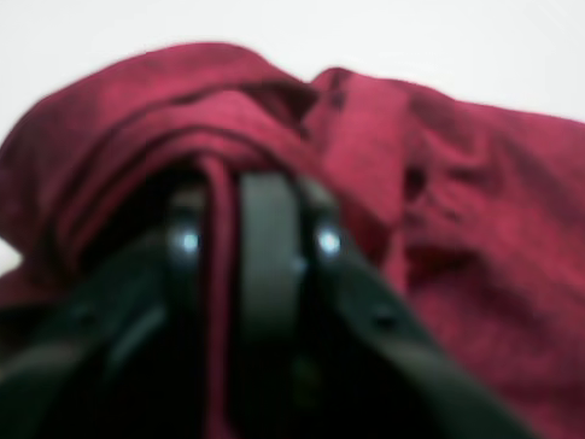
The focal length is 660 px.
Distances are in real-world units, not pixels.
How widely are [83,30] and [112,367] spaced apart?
19.8 cm

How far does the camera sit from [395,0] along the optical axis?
263mm

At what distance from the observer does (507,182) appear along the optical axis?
19.5 centimetres

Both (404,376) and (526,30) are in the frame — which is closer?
(404,376)

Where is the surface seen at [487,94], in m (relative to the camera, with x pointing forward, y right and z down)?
(0.237, 0.067, -0.043)

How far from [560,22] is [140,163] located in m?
0.20

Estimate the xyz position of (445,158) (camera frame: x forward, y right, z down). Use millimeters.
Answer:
(194, 43, -17)

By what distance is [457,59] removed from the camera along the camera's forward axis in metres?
0.25

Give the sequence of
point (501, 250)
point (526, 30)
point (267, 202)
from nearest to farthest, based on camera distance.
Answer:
point (267, 202), point (501, 250), point (526, 30)

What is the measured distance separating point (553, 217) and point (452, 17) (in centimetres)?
10.3

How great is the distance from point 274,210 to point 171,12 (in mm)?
176

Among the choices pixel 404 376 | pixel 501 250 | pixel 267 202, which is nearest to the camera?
pixel 404 376

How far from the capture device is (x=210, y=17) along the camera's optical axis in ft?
0.83

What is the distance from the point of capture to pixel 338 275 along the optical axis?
96 millimetres

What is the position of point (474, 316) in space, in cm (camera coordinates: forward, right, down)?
(17.0, 4.6, 2.5)

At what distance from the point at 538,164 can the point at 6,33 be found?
0.19 metres

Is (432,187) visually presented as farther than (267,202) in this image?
Yes

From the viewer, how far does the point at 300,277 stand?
0.10 meters

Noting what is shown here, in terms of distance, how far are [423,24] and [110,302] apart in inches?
7.98

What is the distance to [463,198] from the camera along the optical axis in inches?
7.43

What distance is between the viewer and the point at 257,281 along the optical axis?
0.320 ft

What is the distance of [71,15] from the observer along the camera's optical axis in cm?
25.2
